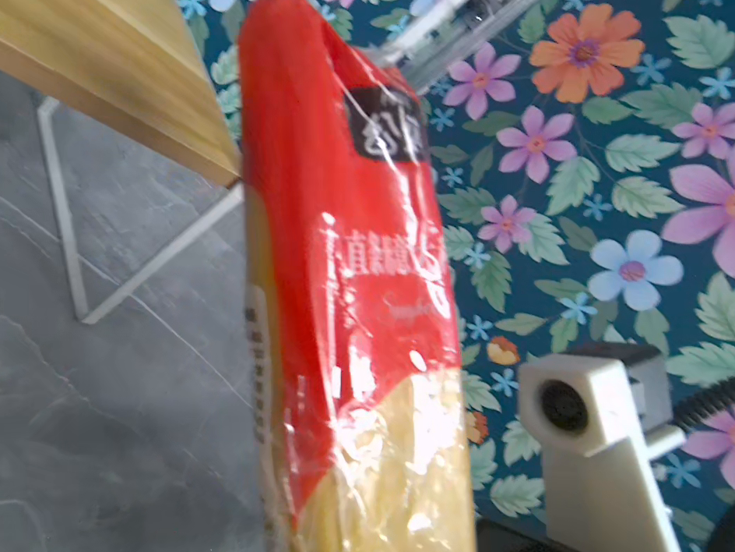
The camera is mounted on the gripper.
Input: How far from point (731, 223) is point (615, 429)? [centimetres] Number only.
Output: 57.7
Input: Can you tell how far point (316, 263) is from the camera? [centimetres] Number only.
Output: 14.9
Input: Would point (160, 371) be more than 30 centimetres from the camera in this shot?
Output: yes
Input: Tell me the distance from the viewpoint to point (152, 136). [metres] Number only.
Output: 0.232
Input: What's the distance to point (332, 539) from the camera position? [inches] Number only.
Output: 5.8
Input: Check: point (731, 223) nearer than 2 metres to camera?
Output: yes
